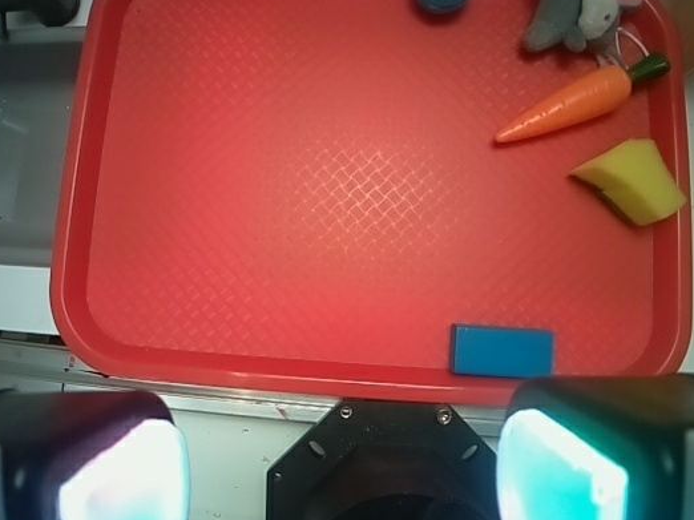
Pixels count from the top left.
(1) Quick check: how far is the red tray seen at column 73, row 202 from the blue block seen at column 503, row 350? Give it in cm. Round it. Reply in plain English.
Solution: The red tray seen at column 73, row 202 and the blue block seen at column 503, row 350 sit about 28 centimeters from each other.
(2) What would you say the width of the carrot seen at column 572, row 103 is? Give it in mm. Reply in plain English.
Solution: The width across the carrot seen at column 572, row 103 works out to 25 millimeters.
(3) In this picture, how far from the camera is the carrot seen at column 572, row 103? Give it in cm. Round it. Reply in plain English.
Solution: From the viewpoint of this photo, the carrot seen at column 572, row 103 is 27 centimeters away.
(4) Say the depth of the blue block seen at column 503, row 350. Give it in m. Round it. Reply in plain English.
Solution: The blue block seen at column 503, row 350 appears at a camera distance of 0.26 meters.
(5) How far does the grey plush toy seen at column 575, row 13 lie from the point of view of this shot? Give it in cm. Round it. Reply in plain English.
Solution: The range from the camera to the grey plush toy seen at column 575, row 13 is 26 centimeters.
